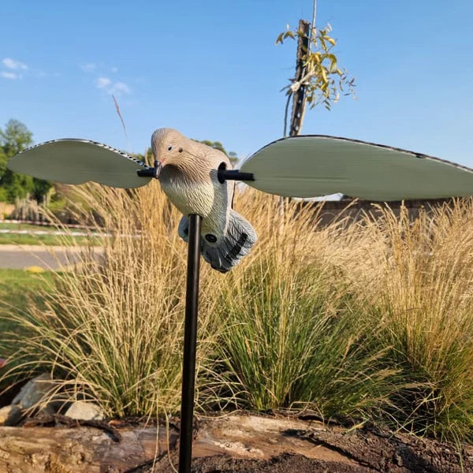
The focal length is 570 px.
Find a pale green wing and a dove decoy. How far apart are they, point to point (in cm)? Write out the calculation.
Pale green wing: at (80, 164), depth ≈ 78.9 cm
Dove decoy: at (202, 197), depth ≈ 73.3 cm
Difference across the image ≈ 18.0 cm
Depth difference = 78.9 − 73.3 = 5.6 cm
Total distance = √(difference across the image² + depth difference²) = √(18.0² + 5.6²) = 18.9 cm
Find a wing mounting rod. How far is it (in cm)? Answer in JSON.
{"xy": [220, 173], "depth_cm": 73.7}
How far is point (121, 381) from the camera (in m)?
1.163
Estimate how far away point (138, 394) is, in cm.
113.9
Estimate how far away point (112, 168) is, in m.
0.775
